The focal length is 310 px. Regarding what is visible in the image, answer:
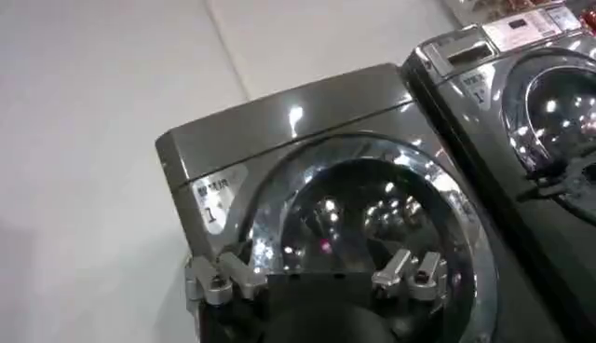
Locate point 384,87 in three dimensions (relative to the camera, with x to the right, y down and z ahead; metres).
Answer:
(0.228, -0.219, 0.794)

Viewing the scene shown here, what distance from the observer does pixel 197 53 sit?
5.304 feet

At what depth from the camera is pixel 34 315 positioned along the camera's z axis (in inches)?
44.37

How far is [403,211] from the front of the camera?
2.297 feet

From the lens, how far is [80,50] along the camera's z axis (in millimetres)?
1508

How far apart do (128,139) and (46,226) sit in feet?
1.554

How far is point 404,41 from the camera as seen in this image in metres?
1.895

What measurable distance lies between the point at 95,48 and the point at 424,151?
1.631 meters

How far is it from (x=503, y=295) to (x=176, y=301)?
43.88 inches

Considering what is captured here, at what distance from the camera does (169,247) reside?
1.287m

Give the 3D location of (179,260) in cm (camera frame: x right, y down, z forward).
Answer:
(-48.7, 36.9, 127.6)

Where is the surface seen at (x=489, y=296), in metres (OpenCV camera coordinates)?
(0.387, 0.250, 0.610)

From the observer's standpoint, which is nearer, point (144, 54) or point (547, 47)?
point (547, 47)

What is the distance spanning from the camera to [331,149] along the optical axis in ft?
2.179

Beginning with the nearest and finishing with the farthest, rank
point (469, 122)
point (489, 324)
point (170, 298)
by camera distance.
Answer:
point (489, 324)
point (469, 122)
point (170, 298)

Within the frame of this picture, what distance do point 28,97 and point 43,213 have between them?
563 mm

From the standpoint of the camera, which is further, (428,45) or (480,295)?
(428,45)

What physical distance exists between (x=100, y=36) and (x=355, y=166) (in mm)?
1582

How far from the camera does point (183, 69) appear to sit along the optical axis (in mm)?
1573

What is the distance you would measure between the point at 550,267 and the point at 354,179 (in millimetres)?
483

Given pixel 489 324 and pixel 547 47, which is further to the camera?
pixel 547 47

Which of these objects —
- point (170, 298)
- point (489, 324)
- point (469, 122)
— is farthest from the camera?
point (170, 298)

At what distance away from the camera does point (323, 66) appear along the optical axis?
67.95 inches
